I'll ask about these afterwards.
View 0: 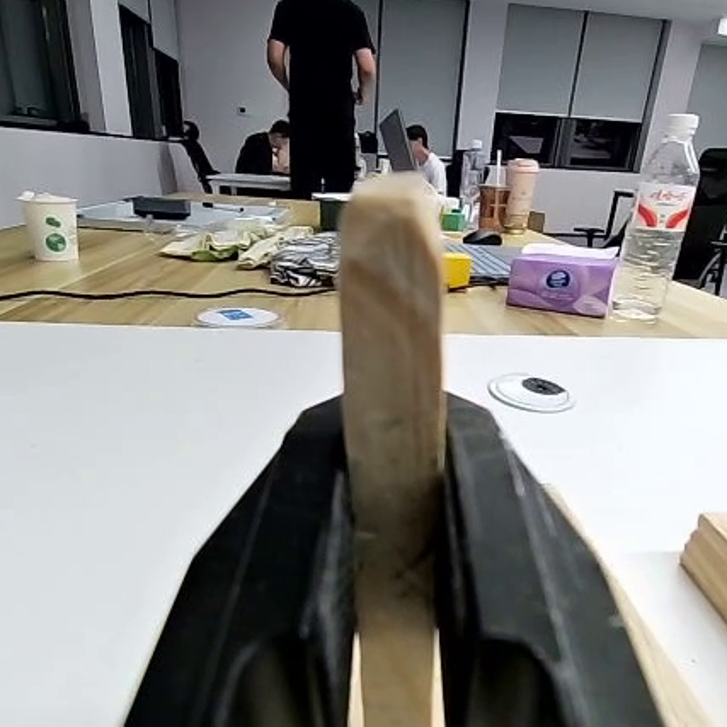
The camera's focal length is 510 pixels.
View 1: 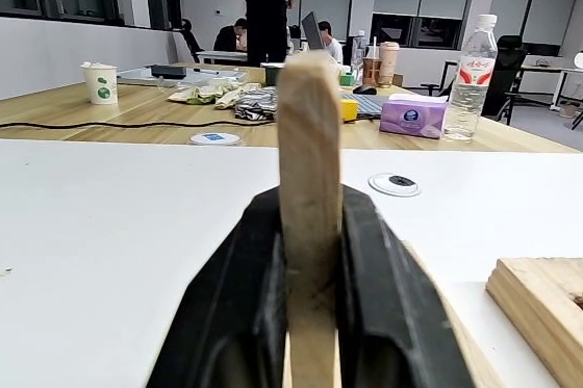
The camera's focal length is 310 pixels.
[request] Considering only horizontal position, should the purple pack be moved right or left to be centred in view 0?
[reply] Left
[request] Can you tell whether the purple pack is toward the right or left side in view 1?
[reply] Right
